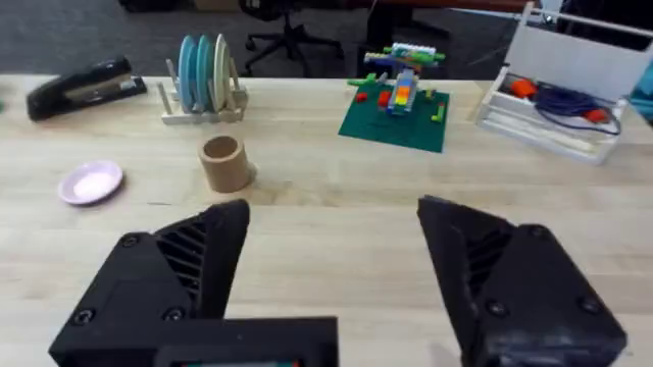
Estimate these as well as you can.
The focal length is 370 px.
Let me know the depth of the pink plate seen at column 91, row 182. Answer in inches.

20.1

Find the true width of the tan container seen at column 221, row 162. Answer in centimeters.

5.5

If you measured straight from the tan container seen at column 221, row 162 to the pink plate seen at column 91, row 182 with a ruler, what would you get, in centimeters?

20.1

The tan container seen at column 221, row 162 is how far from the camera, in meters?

0.463

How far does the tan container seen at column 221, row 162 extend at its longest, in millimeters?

77

